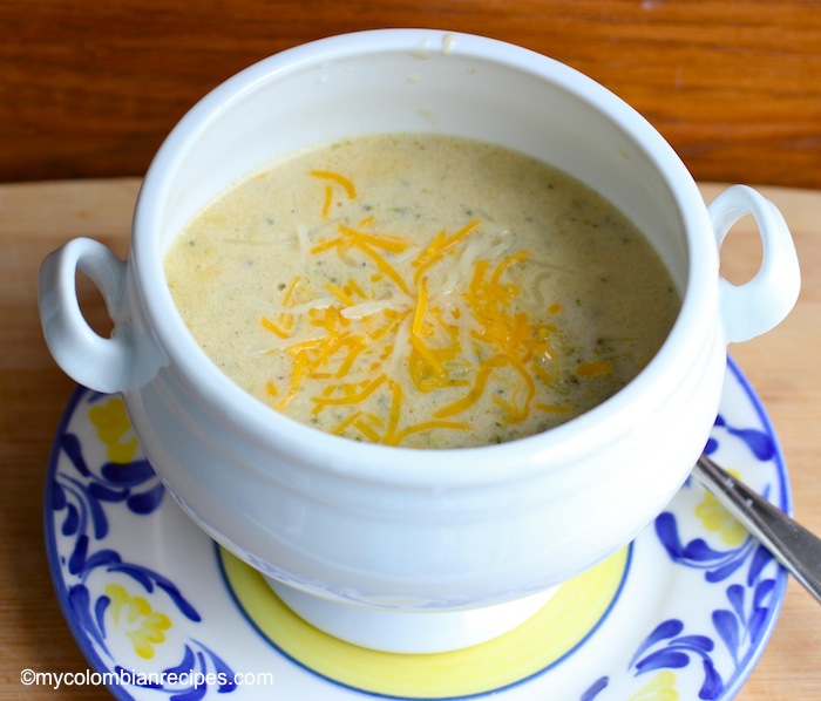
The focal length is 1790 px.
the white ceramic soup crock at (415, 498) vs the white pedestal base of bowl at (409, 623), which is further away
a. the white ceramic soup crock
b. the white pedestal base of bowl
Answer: b
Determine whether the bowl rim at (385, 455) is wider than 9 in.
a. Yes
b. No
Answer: b
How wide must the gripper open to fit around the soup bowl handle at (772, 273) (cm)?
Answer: 1.7 cm
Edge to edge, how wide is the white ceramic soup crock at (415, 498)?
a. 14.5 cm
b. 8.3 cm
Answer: a
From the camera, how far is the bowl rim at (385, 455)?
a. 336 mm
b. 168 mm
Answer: a
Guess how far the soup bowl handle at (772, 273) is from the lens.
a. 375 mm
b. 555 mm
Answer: a
